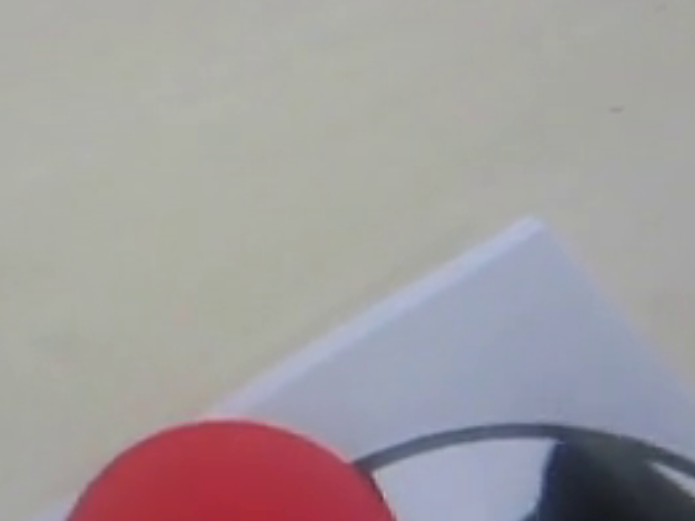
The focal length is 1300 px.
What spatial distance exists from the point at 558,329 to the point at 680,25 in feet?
0.252

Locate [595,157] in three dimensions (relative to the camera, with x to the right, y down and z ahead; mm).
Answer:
(43, -18, 229)

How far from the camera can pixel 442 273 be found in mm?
210

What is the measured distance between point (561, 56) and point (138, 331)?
0.097m

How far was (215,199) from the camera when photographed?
0.213 m

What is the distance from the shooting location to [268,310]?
0.201 m

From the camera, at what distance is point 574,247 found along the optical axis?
21.7 cm

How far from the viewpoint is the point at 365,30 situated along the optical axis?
0.240 m

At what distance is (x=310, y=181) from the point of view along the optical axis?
217mm

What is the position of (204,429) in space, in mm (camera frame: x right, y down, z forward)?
(-14, 17, 128)

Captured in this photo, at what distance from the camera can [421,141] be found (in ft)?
0.741

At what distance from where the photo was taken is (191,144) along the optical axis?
219 mm

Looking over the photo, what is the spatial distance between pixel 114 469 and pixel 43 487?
6.0 centimetres

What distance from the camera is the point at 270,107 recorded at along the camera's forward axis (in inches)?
8.90

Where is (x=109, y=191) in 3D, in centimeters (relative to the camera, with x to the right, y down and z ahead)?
(-3.9, -1.1, 21.1)

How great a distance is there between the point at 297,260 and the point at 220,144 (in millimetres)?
27

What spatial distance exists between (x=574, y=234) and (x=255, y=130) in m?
0.056
